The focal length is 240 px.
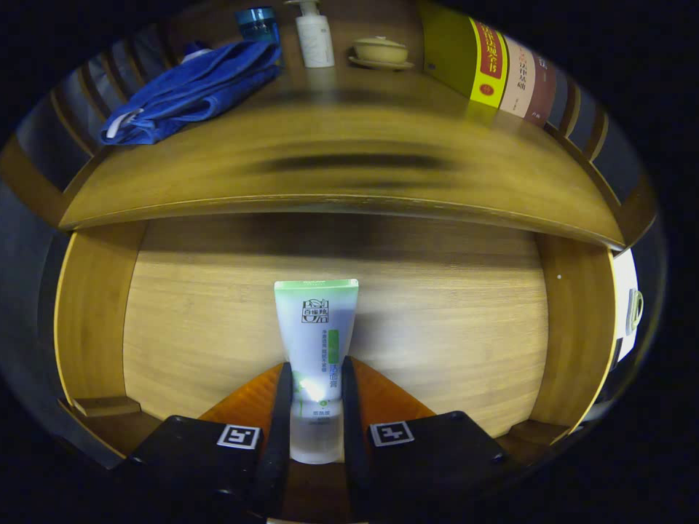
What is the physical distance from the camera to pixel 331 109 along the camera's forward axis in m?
0.140

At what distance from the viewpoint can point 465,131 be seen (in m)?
0.134

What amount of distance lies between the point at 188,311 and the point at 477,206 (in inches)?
10.38

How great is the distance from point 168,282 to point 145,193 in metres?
0.147

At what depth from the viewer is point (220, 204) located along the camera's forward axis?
0.351ft

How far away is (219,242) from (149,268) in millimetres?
108

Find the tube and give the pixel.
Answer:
(317, 342)

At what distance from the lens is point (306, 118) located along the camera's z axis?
13.4 cm

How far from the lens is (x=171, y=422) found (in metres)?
0.048

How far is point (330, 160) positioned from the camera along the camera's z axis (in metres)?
0.114

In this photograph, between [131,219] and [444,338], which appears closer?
[131,219]

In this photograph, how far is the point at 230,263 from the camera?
22.1 centimetres

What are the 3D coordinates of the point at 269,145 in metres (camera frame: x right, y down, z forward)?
(-0.045, -0.081, 0.121)

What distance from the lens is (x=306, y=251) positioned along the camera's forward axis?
22.7cm

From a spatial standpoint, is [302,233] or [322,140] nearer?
[322,140]

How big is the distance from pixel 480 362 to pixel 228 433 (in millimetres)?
223

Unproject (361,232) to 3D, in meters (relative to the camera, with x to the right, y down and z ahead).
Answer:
(0.012, -0.034, 0.235)

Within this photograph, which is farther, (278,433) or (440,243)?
(440,243)
